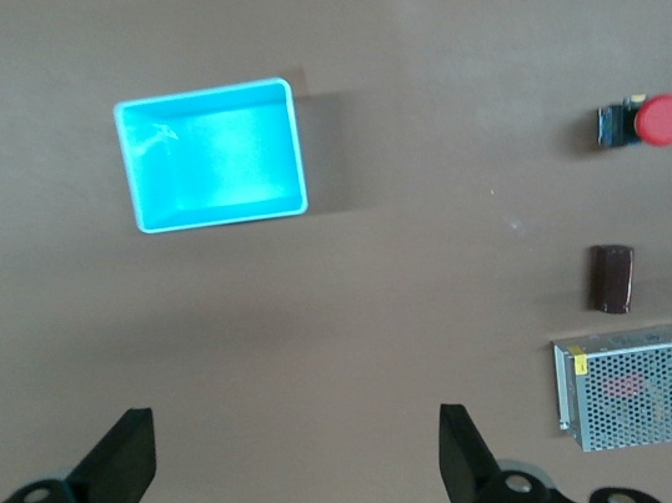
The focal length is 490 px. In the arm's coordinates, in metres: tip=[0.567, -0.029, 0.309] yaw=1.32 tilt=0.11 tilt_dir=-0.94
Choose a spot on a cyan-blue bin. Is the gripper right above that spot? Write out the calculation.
Cyan-blue bin: at (210, 155)
Going straight down, the gripper lands at: (341, 244)
Offset right in the image ≈ -0.124 m
Offset up in the image ≈ 0.089 m
Image right, in the arm's axes = (cos(yaw), sin(yaw)) = (cos(1.32), sin(1.32)) = (0.248, 0.969)
Image up, in the arm's axes = (-sin(yaw), cos(yaw)) = (-0.969, 0.248)
Move = offset right * image right + offset up * image up = -0.124 * (0.248, 0.969) + 0.089 * (-0.969, 0.248) = (-0.117, -0.098) m
New position = tip + move = (0.567, -0.029) + (-0.117, -0.098) = (0.450, -0.127) m
Length of the move = sqrt((-0.117)^2 + (-0.098)^2) = 0.153 m
Lined up (within 0.02 m)? 0.153 >= 0.02, so no
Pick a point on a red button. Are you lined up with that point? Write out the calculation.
Red button: at (663, 117)
Going straight down, the gripper lands at: (341, 244)
Offset right in the image ≈ 0.250 m
Offset up in the image ≈ 0.111 m
Image right, in the arm's axes = (cos(yaw), sin(yaw)) = (cos(1.32), sin(1.32)) = (0.248, 0.969)
Image up, in the arm's axes = (-sin(yaw), cos(yaw)) = (-0.969, 0.248)
Move = offset right * image right + offset up * image up = 0.250 * (0.248, 0.969) + 0.111 * (-0.969, 0.248) = (-0.046, 0.270) m
New position = tip + move = (0.567, -0.029) + (-0.046, 0.270) = (0.521, 0.241) m
Length of the move = sqrt((-0.046)^2 + 0.270^2) = 0.274 m
Lined up (within 0.02 m)? 0.274 >= 0.02, so no
